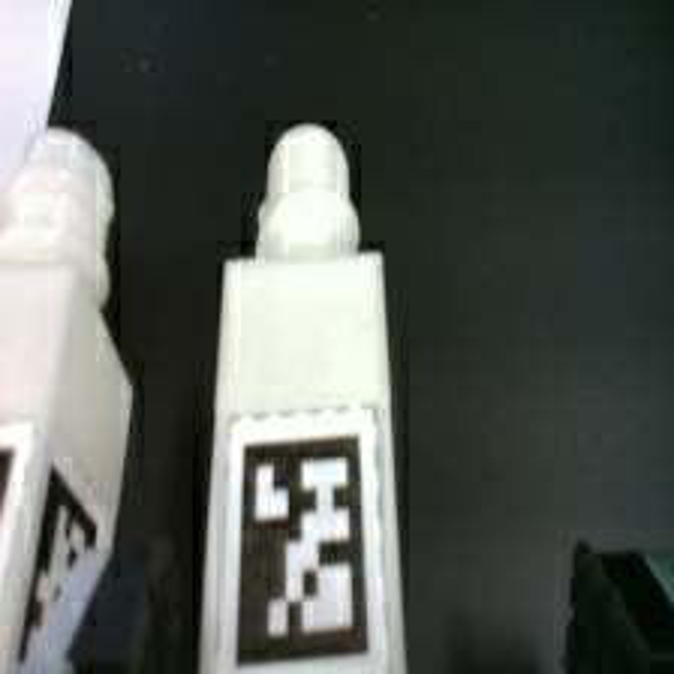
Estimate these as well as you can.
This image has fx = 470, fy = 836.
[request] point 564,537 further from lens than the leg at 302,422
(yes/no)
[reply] yes
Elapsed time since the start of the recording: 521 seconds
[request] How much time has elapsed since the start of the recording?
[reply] 521 seconds
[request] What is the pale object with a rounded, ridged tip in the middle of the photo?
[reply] It appears to be a white plastic furniture leg with a rounded, ridged end.
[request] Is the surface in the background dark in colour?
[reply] Yes, it is dark.
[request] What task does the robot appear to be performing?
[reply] Possibly picking up a part for assembly
